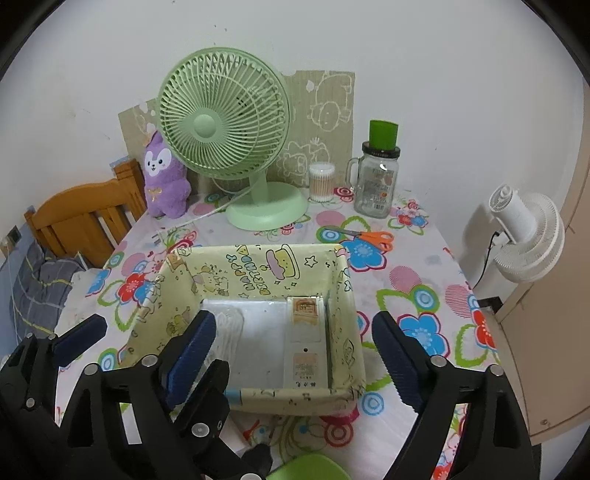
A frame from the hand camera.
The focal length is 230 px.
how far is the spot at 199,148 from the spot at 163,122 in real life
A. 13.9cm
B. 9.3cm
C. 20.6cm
B
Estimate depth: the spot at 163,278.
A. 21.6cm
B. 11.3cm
A
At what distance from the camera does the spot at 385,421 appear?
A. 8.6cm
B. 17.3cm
B
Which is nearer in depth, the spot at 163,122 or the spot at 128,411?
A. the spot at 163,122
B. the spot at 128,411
B
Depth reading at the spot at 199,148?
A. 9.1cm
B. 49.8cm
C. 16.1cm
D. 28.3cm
D
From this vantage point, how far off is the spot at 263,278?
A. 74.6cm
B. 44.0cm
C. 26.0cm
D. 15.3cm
C
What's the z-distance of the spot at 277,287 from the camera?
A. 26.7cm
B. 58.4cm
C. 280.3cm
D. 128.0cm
A
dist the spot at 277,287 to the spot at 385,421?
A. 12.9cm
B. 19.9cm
B
